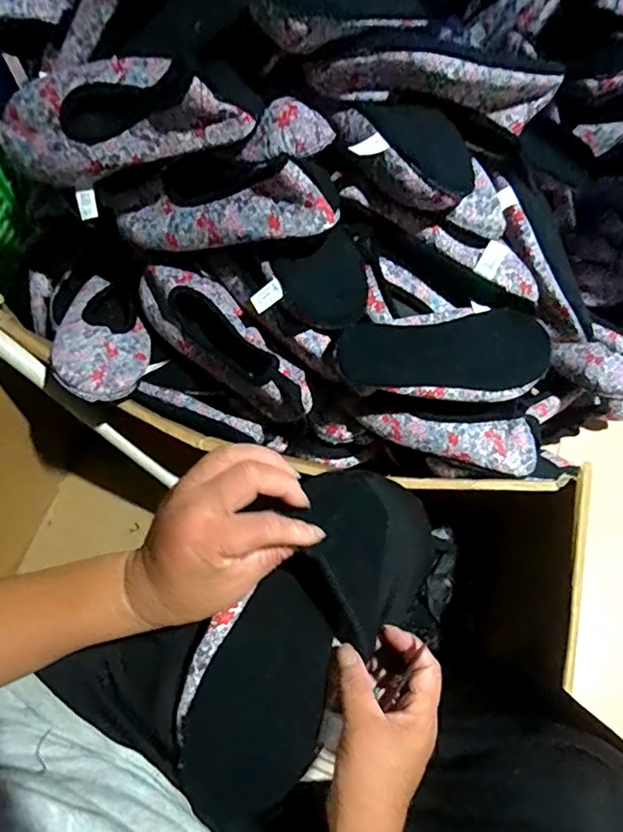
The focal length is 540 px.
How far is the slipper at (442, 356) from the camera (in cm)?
59.5
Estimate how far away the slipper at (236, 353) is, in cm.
59.9
